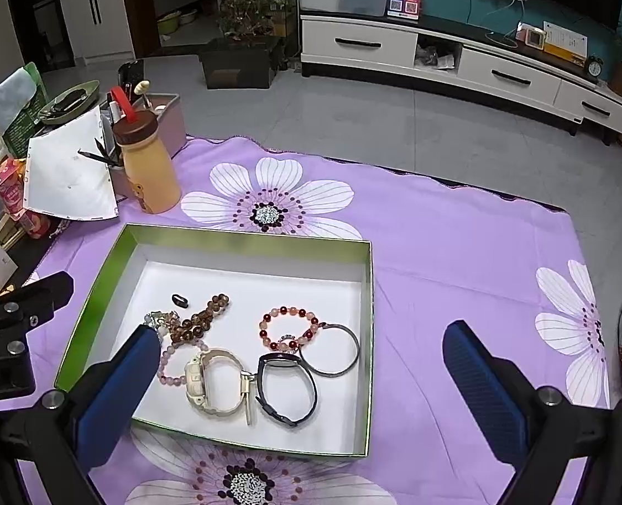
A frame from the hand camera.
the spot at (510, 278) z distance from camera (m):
0.391
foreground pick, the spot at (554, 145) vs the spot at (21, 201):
spot at (21, 201)
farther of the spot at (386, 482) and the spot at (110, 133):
spot at (110, 133)
